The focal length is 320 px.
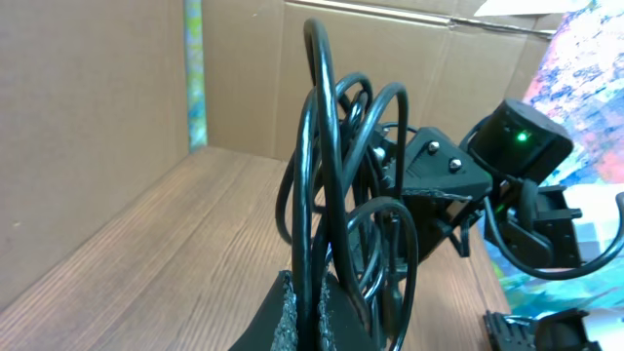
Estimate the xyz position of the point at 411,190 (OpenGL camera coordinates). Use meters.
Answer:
(0.064, -0.009, -0.205)

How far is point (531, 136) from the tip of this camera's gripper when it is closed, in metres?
0.269

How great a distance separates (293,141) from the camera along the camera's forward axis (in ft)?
3.006

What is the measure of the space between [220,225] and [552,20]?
82.5 centimetres

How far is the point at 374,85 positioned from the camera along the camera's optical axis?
79.4 centimetres

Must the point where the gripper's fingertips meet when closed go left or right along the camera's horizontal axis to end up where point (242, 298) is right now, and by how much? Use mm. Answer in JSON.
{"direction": "left", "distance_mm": 118}

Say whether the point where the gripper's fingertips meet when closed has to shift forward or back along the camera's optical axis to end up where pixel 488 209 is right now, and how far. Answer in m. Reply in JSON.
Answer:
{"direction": "forward", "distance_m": 0.188}

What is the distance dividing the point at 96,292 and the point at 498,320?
66.7 cm

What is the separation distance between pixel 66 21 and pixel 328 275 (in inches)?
23.30

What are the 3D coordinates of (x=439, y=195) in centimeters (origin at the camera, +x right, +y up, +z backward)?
(8.4, -1.3, -21.0)

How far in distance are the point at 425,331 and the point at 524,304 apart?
760mm

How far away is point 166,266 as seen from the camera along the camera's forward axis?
56.8 cm

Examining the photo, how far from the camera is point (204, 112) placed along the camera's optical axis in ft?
3.063

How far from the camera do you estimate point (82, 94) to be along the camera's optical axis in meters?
0.522

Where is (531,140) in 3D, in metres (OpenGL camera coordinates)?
(0.190, 0.031, -0.273)

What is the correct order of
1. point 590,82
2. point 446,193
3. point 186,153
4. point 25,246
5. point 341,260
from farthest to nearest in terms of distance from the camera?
1. point 186,153
2. point 590,82
3. point 25,246
4. point 446,193
5. point 341,260

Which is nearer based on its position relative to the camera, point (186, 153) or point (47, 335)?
point (47, 335)

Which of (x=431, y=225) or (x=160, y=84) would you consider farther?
(x=160, y=84)

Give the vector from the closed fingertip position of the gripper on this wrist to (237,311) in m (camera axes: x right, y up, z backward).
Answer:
(-0.121, -0.185, -0.415)

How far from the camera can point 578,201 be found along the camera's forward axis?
0.289 m

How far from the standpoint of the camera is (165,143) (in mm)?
790

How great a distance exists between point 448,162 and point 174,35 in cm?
72.5

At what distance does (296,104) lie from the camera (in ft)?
2.822

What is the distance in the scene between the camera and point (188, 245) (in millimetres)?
618

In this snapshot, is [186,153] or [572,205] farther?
[186,153]

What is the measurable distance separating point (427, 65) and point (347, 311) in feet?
2.578

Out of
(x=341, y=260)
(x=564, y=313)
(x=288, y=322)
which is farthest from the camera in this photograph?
(x=564, y=313)
